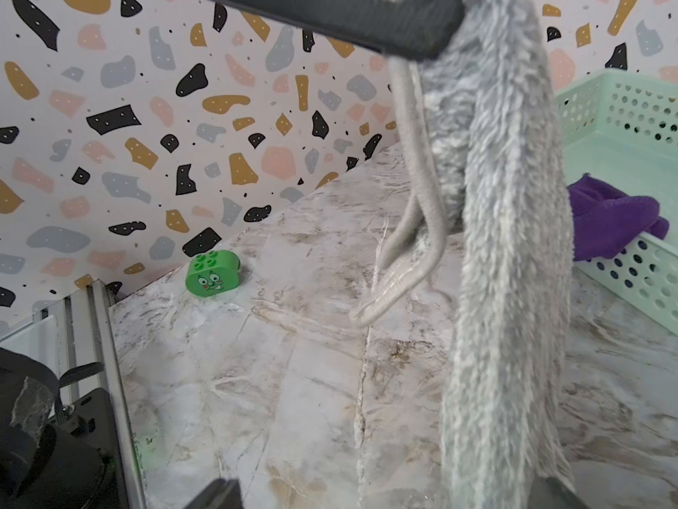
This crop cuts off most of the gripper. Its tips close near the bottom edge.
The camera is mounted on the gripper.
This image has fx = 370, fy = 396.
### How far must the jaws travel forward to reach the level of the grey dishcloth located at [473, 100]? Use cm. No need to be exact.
5 cm

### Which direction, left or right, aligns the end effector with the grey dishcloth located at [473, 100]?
right

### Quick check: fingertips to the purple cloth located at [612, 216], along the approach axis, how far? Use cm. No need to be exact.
23 cm

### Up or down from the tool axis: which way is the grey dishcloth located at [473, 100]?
up

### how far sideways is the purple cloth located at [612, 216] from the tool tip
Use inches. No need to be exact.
right: 7 in

